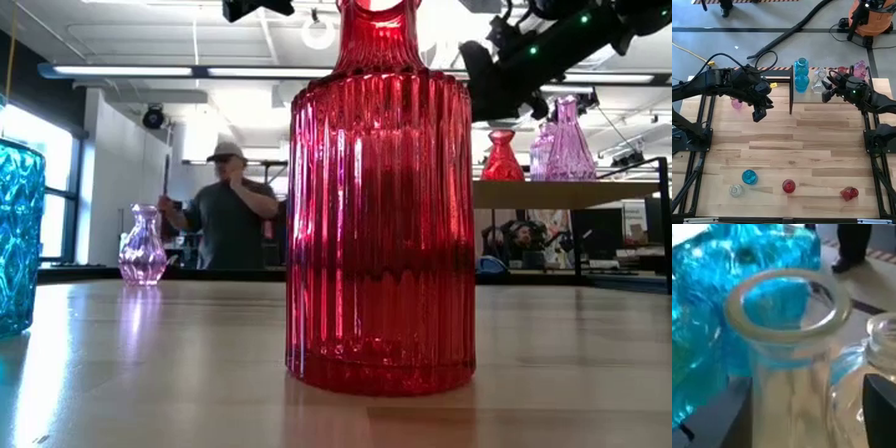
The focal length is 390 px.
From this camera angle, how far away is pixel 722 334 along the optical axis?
193 millimetres

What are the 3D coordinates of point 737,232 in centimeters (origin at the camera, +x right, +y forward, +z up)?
(-2.4, 19.6, 5.3)

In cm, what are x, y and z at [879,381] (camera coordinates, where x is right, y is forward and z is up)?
(2.5, 10.1, -1.2)

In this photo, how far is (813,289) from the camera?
0.12 metres

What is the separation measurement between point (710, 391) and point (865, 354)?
79mm

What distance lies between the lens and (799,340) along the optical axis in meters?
0.11

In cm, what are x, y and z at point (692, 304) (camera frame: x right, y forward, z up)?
(-4.6, 19.1, 1.6)

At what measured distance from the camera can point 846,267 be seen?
2348mm

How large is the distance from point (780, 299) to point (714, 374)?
81 mm

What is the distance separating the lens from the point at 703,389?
0.616 feet

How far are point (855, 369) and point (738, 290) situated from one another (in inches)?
3.47

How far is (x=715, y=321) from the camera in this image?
0.628 ft

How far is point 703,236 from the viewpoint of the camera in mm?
204

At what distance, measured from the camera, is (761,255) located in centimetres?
20.3

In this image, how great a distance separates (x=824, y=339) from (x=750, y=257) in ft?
0.35

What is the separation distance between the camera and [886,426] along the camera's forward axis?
3.49 inches
